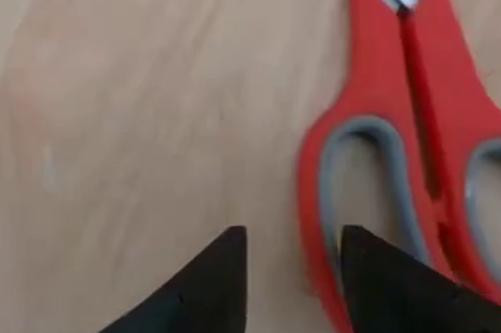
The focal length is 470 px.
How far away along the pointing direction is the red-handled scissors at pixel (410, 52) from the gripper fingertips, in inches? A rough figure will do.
About 1 inch, forward only.
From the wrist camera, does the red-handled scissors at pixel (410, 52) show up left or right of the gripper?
Should be right.
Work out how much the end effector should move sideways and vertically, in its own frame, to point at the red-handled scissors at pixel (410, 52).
Move 3.2 cm to the right and 4.0 cm up.
